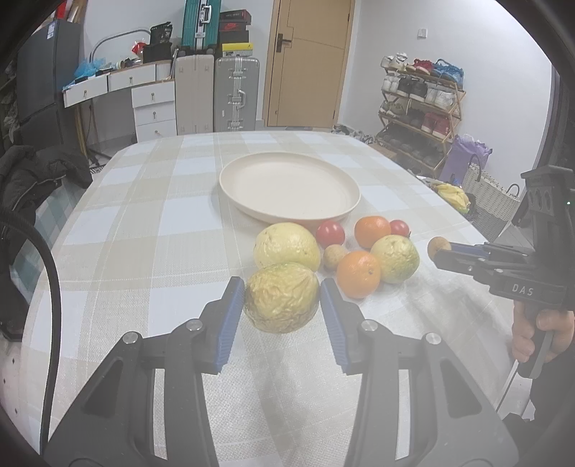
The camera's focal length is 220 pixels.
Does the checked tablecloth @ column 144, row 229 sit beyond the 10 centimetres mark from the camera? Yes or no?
yes
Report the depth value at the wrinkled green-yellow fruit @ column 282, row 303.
11.0 centimetres
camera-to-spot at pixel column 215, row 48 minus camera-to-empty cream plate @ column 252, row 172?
128.3 centimetres
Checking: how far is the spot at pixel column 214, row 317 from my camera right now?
8.2 centimetres
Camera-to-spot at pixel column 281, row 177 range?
44.6 centimetres
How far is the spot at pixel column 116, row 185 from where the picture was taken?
38.5 centimetres
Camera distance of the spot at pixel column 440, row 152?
164.9 centimetres
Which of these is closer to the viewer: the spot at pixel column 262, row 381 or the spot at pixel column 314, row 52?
the spot at pixel column 262, row 381
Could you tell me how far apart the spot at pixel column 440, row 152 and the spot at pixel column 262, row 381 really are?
231.9 centimetres
